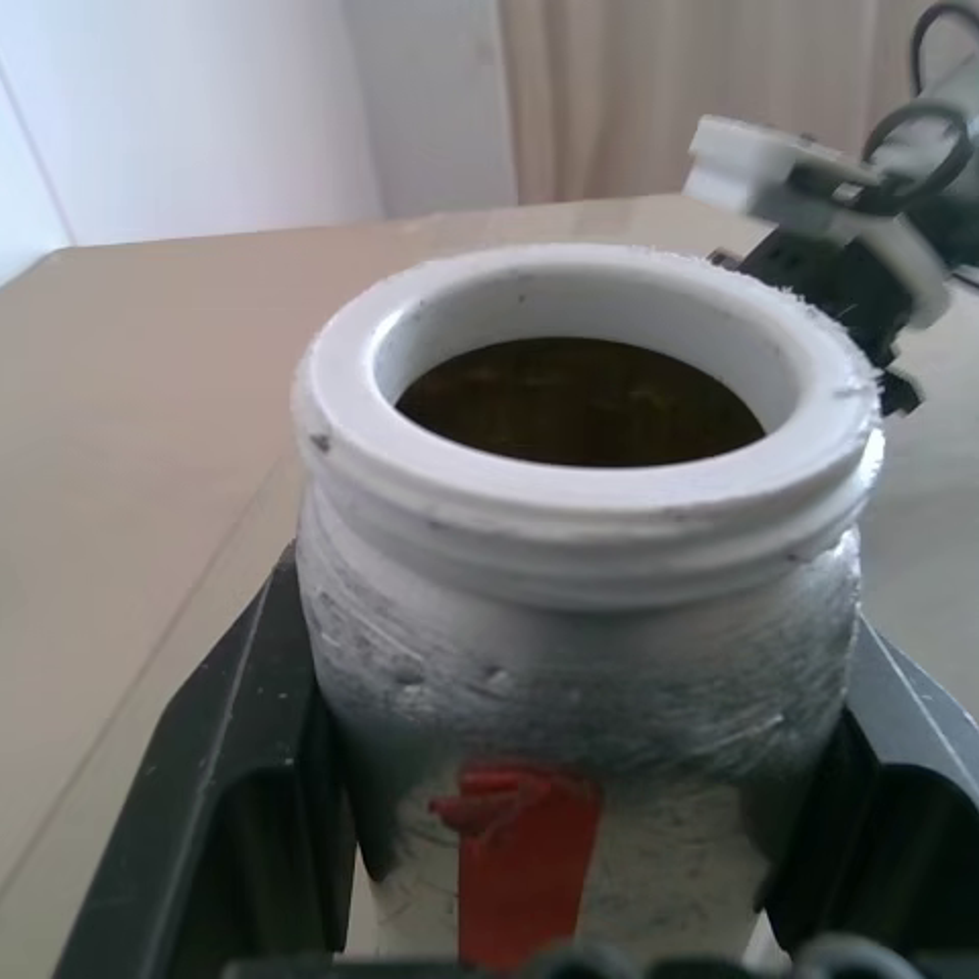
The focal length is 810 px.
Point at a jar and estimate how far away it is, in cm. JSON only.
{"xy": [586, 427], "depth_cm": 7.5}
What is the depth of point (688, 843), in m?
0.06
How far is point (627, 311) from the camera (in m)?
0.07
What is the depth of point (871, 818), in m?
0.06
